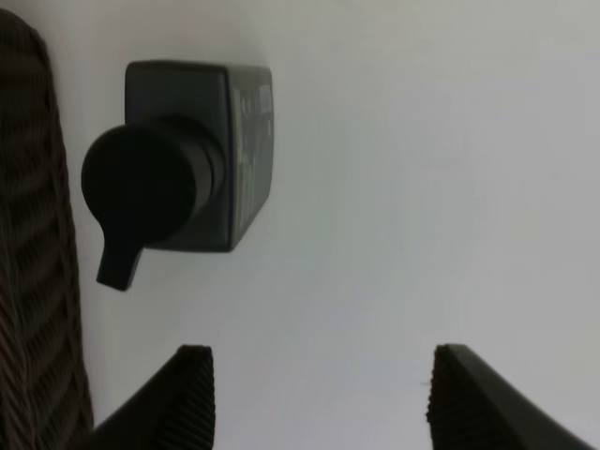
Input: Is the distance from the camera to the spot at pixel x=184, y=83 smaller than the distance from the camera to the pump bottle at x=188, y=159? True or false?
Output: false
